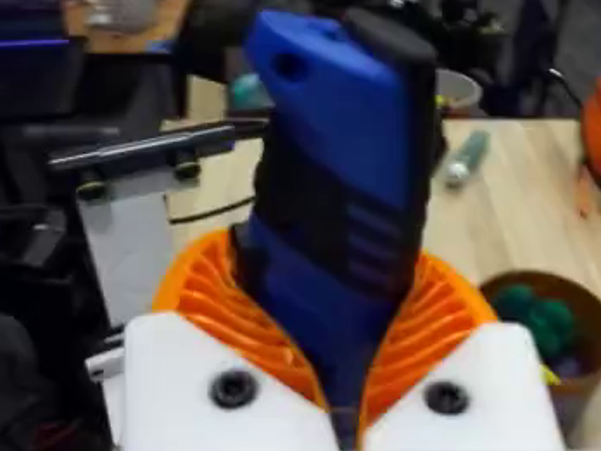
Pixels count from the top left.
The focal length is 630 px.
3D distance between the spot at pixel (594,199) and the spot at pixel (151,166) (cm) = 67.2
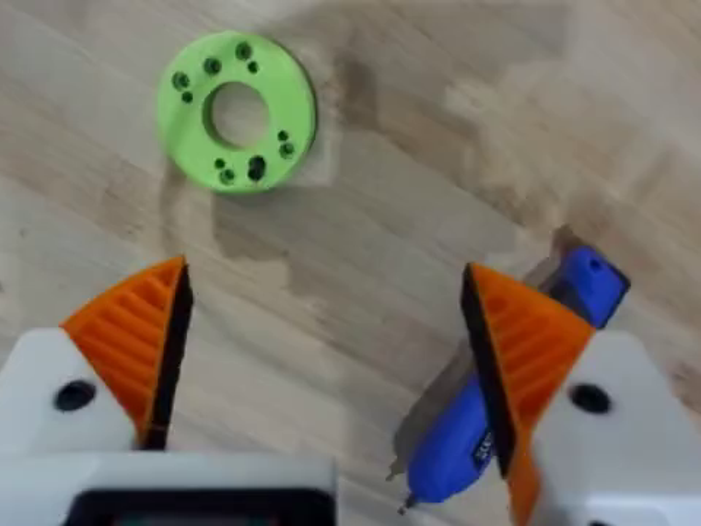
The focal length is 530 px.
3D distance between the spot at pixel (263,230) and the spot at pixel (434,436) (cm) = 18.2
